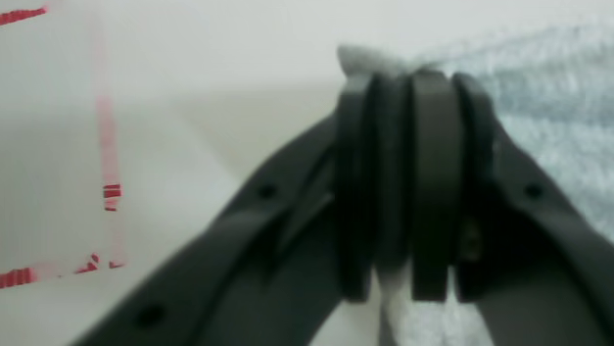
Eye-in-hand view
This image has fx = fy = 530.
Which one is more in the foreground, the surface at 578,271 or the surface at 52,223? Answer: The surface at 578,271.
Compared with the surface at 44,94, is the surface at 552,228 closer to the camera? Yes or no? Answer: Yes.
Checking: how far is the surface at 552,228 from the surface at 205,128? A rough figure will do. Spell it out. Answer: Ten inches.
